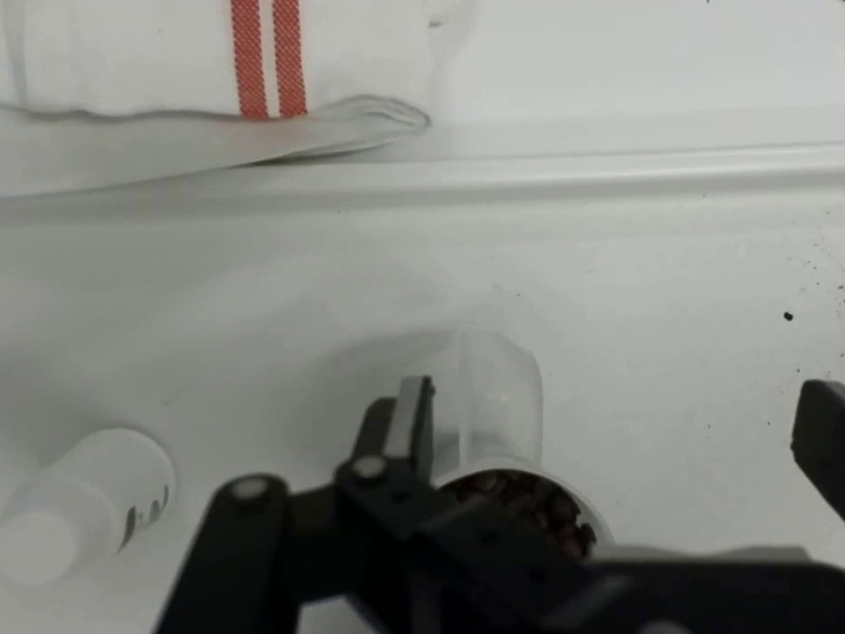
Check whether the width of the small pale bottle is under 1.7 cm. Format: JSON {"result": false}
Give me the range from the camera to the jar. Measure in cm. Format: JSON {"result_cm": 22.7}
Can you estimate how long the small pale bottle is, in cm? Format: JSON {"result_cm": 7.6}
